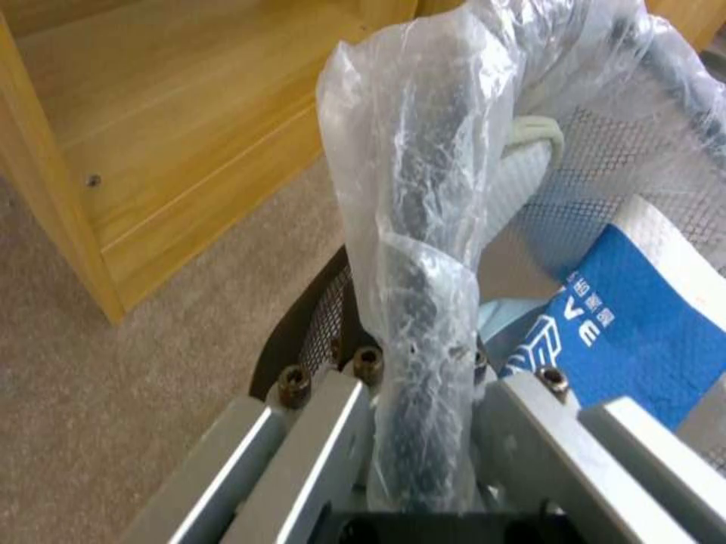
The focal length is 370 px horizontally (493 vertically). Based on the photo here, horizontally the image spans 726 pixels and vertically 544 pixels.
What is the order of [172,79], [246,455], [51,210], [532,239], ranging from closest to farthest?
1. [246,455]
2. [532,239]
3. [51,210]
4. [172,79]

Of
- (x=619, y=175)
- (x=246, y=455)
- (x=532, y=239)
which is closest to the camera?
(x=246, y=455)

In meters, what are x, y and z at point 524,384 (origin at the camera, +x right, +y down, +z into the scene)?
(0.039, 0.020, 0.089)

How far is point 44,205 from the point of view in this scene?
0.370m

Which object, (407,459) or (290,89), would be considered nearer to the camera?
(407,459)

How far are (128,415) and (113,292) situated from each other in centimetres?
10.3

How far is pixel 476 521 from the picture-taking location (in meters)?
0.067

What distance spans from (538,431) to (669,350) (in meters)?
0.143

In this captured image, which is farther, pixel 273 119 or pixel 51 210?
pixel 273 119

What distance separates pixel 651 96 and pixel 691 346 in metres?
0.092

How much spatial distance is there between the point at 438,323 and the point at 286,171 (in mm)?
512

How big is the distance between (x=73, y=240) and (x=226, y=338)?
0.174 meters

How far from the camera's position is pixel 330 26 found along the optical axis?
2.176ft

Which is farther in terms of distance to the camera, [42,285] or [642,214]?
[42,285]

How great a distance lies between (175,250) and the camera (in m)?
0.451

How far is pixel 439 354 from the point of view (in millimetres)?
93

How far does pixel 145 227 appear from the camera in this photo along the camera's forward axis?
39.5cm

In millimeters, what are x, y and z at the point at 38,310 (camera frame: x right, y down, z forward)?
(-370, 32, 416)

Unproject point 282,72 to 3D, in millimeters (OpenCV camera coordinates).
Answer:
(-123, -231, 563)

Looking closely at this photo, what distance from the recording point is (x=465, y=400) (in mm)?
94

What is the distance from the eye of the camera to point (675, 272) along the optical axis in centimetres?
17.3

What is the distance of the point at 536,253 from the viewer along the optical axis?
0.663 feet

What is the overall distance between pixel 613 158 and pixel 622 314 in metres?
0.058
